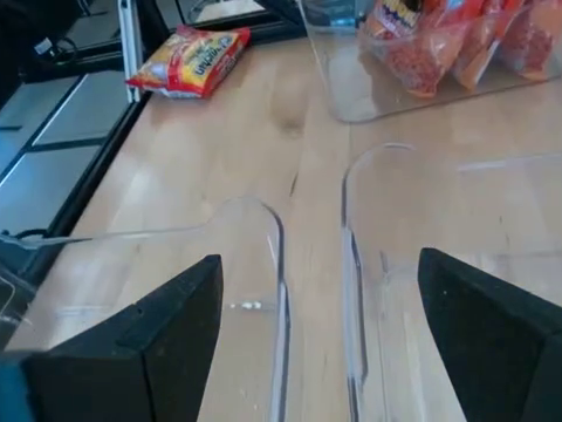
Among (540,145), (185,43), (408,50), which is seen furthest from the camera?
(185,43)

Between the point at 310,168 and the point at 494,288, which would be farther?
the point at 310,168

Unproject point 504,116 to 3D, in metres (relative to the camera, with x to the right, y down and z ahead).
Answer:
(0.206, -0.087, 0.348)

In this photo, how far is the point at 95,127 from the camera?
7.331 feet

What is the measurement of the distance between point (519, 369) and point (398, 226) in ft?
0.78

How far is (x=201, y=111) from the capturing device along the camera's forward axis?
480mm

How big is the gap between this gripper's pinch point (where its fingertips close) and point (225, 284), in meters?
0.20

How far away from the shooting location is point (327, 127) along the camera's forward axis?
1.310 ft

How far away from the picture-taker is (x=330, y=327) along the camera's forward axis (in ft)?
0.85

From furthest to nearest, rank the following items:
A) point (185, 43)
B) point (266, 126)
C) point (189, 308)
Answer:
point (185, 43), point (266, 126), point (189, 308)

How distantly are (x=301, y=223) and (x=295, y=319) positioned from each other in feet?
0.29

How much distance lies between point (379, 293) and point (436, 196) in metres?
0.10

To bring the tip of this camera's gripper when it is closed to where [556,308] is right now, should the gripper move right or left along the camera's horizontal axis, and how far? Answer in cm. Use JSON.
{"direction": "right", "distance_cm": 4.1}

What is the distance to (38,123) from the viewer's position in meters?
2.46

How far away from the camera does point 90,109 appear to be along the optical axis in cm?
239.9

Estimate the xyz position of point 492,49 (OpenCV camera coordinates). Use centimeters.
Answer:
(19.7, -15.0, 35.0)

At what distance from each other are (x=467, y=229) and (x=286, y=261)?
0.14 metres

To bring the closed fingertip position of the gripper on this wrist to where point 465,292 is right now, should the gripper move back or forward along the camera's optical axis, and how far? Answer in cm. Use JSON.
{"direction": "back", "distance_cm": 2.8}

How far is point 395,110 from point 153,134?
0.29m

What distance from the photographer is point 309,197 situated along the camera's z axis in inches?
13.44

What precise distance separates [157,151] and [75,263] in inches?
6.16

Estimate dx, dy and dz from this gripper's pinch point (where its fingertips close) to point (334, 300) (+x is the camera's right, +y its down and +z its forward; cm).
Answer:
(2.7, 4.5, 16.1)

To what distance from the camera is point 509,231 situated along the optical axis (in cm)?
27.2

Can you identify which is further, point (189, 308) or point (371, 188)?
point (371, 188)

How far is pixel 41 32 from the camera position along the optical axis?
64.0cm

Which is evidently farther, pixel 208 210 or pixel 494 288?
pixel 208 210

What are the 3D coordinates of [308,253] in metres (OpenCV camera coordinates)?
(0.022, 0.034, 0.302)
